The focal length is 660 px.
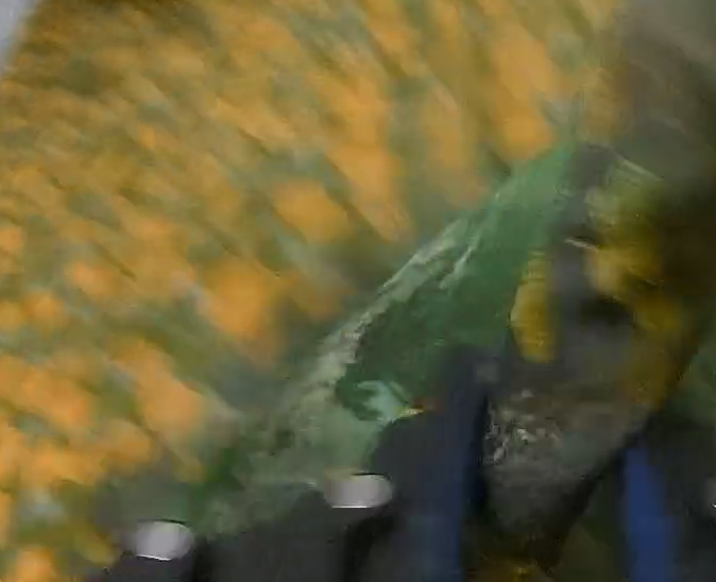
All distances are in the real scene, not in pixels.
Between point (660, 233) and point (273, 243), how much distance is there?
0.413 m

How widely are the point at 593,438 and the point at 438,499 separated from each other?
2.5 cm

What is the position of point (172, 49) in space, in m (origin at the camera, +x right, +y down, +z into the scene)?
(-0.312, -0.364, 0.971)

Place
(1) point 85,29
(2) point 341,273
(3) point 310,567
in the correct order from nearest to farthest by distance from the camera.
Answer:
1. (3) point 310,567
2. (2) point 341,273
3. (1) point 85,29

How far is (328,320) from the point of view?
1.325ft

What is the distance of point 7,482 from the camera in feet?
1.467

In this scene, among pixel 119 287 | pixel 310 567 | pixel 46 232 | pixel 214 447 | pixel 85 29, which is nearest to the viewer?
pixel 310 567

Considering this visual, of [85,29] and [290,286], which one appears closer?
[290,286]

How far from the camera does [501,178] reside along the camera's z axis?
1.363 feet

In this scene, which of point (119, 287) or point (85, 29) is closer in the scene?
point (119, 287)

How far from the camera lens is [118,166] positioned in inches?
29.44

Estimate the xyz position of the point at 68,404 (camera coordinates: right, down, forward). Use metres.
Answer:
(-0.225, 0.089, 0.464)

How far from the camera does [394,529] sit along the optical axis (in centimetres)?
8.3

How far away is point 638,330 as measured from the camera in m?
0.085

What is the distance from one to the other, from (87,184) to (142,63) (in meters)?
0.338

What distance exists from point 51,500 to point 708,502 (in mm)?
437

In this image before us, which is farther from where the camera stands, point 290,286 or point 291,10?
point 291,10

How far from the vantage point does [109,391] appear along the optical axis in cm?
44.8

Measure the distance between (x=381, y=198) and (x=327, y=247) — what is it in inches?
2.09

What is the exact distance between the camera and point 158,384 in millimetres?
429

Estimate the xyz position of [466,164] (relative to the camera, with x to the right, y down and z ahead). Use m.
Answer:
(0.075, -0.088, 0.446)

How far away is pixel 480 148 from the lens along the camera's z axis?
44.9cm

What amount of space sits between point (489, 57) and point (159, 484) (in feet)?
1.393
